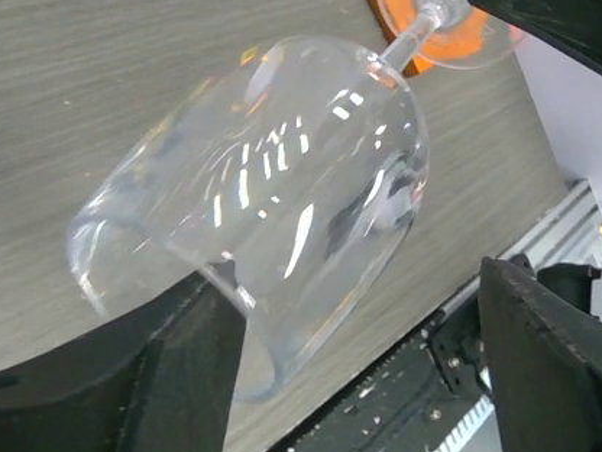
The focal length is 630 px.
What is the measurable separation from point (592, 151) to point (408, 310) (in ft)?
1.36

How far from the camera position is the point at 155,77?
50.1 centimetres

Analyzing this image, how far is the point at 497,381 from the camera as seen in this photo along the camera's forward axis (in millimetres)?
123

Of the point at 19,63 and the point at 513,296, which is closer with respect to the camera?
the point at 513,296

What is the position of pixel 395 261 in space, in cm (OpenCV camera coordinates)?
(9.6, 3.5, 62.3)

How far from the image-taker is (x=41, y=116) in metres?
0.45

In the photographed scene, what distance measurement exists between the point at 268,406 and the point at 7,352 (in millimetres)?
198

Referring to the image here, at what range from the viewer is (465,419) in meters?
0.64

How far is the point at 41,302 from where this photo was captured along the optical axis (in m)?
0.43

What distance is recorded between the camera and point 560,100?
83.2 cm

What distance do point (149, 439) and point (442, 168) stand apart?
0.63 meters

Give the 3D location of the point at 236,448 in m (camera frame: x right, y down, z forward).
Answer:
(-0.047, 0.169, 0.498)

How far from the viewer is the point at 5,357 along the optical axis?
41.8 centimetres

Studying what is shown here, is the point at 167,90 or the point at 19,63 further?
the point at 167,90

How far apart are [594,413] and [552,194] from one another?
802 millimetres

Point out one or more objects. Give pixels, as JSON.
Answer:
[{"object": "bowl", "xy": [265, 183]}]

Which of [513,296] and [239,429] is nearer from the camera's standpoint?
[513,296]

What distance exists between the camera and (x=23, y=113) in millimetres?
442
